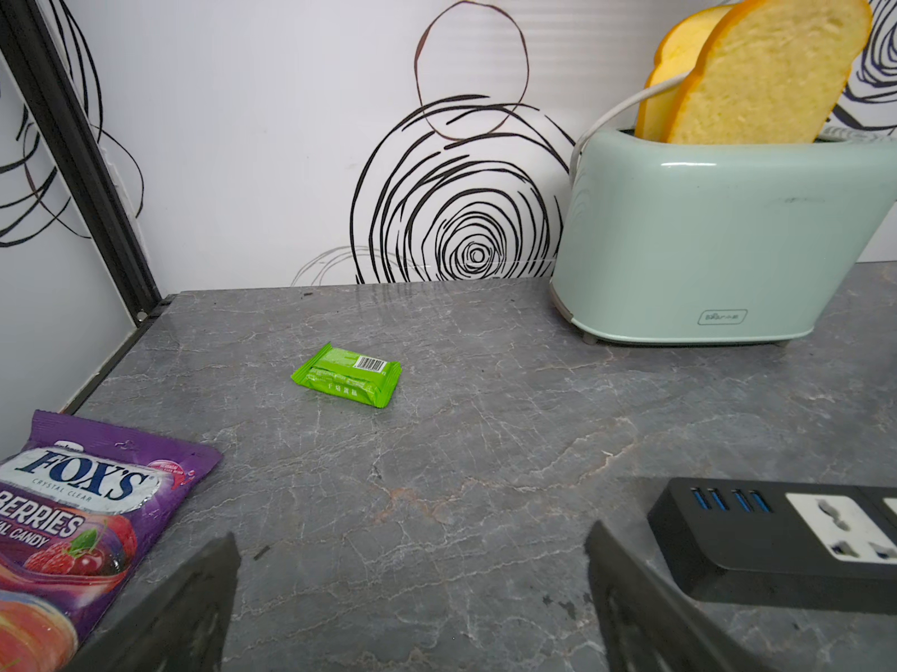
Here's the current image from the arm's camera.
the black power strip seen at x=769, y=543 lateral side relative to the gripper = right
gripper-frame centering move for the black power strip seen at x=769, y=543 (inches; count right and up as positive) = (7.0, -3.1)
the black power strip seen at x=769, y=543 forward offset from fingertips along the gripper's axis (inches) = 2.4
